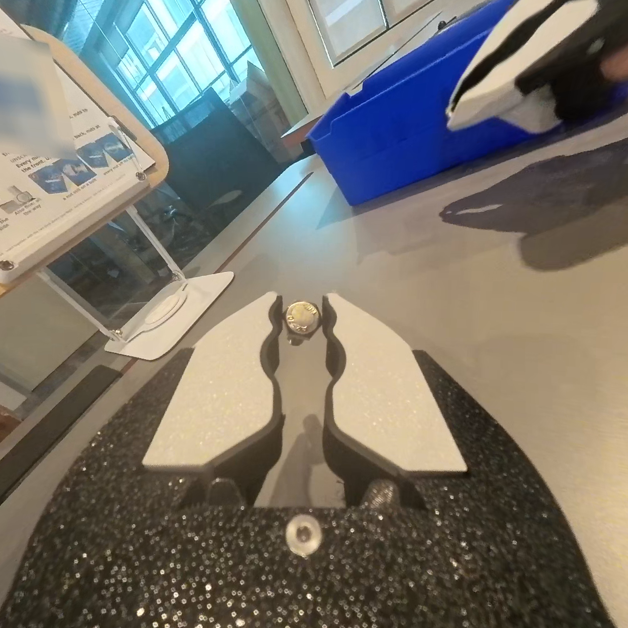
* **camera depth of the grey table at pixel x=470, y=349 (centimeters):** 17.8
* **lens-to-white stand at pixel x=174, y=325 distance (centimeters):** 40.9
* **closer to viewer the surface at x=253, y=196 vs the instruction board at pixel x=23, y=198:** instruction board at pixel x=23, y=198
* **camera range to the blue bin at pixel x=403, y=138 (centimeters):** 34.3
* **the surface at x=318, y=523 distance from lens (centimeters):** 5.1
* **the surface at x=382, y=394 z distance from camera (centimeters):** 8.0
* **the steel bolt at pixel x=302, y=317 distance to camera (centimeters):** 13.0
